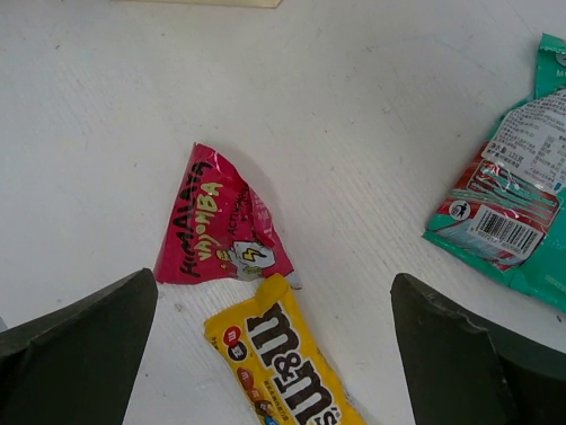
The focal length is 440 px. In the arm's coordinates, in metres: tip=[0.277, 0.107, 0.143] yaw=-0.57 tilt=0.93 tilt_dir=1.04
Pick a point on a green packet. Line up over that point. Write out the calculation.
Green packet: at (547, 211)
Going straight down, the gripper lands at: (291, 269)
Offset right in the image ≈ 0.143 m
Offset up in the image ≈ 0.034 m
Image right, in the arm's axes = (cos(yaw), sin(yaw)) = (cos(-0.57), sin(-0.57)) = (0.842, -0.540)
Image up, in the arm's axes = (-sin(yaw), cos(yaw)) = (0.540, 0.842)
Move = offset right × image right + offset up × image up = 0.143 × (0.842, -0.540) + 0.034 × (0.540, 0.842) = (0.139, -0.049) m
Goal = tip + move = (0.277, 0.107) + (0.139, -0.049) = (0.416, 0.058) m
Distance to move = √(0.139² + (-0.049)²) = 0.147 m
Lined up before the move (within 0.02 m)? 0.147 ≥ 0.02, so no
